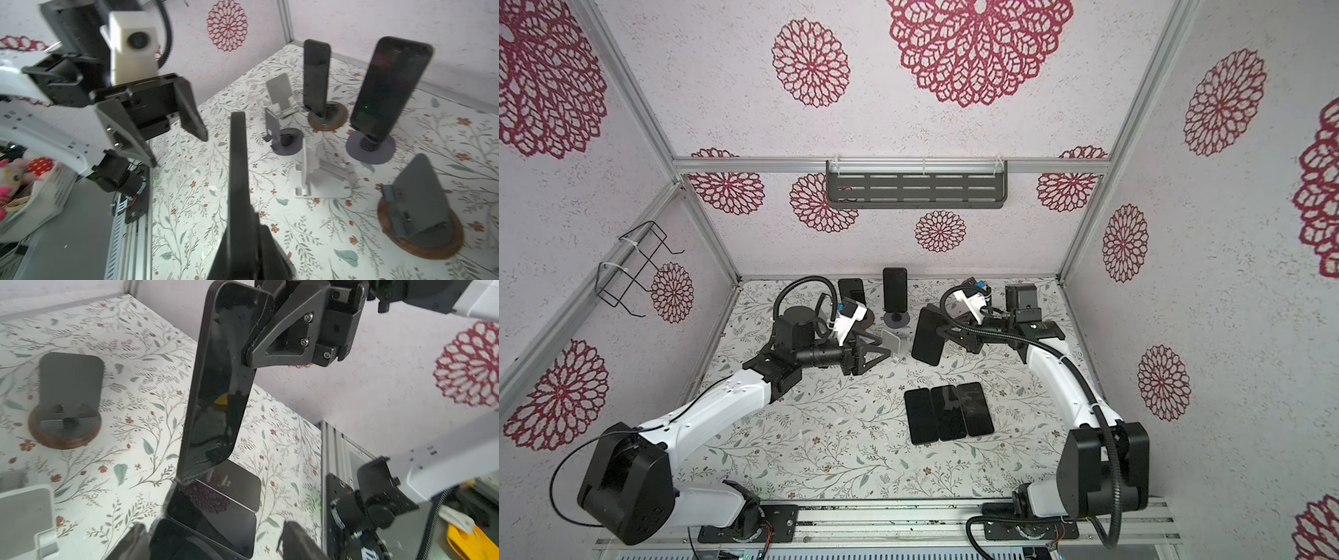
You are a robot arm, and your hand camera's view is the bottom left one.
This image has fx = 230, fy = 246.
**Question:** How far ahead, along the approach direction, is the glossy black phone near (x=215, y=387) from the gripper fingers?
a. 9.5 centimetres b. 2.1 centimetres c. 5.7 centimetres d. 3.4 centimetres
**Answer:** a

